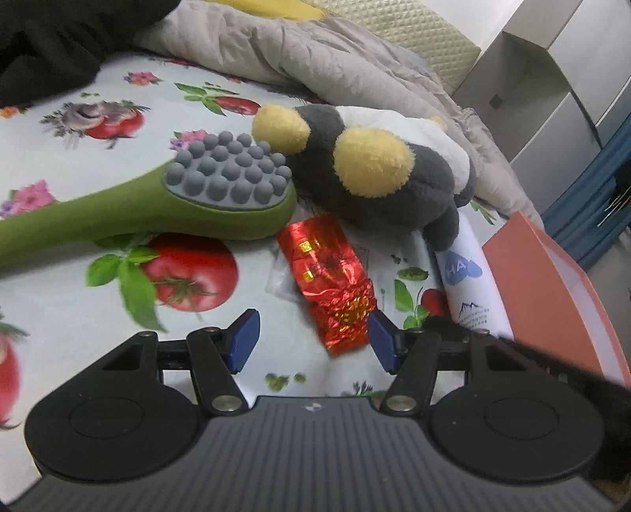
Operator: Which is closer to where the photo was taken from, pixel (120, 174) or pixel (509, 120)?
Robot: pixel (120, 174)
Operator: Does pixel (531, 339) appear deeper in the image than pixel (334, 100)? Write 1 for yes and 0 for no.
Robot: 0
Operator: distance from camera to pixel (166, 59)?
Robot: 37.6 centimeters
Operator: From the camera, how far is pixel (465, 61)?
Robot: 144.0 centimeters
